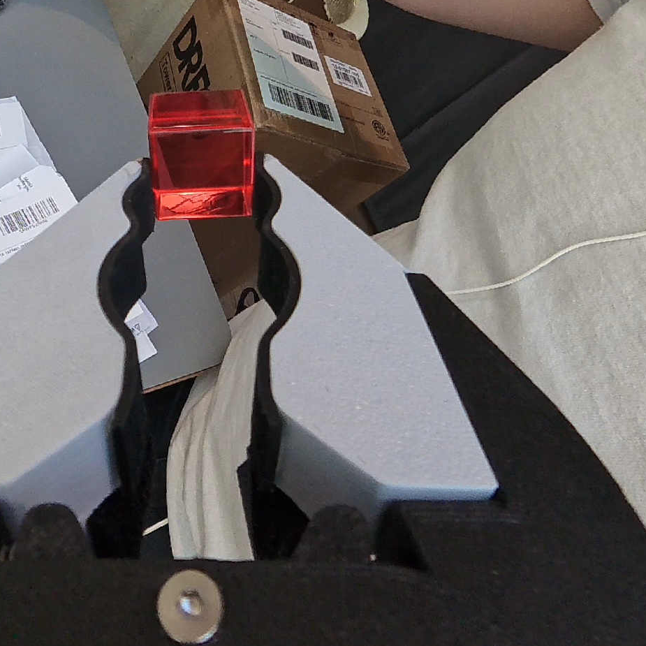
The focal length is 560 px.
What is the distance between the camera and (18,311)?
0.081 meters

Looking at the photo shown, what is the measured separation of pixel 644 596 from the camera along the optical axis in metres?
0.068

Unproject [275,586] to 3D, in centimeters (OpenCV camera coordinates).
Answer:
(-0.5, 2.3, 5.7)

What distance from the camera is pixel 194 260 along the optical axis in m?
0.432

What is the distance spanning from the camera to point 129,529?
0.382m

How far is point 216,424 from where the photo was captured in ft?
1.158

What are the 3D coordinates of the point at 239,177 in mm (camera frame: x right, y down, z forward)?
(-20, -34, 126)

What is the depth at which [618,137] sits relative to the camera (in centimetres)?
23.8

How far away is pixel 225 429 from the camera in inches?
13.57

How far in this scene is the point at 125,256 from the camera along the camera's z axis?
96 mm

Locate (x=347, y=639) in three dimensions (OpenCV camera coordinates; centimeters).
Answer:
(0.1, 2.6, 5.5)

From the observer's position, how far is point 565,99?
26.3cm
